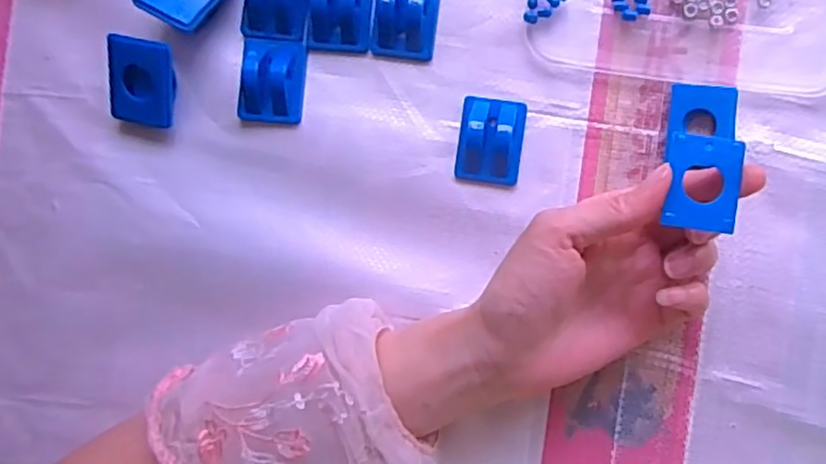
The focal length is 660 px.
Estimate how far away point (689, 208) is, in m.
0.28
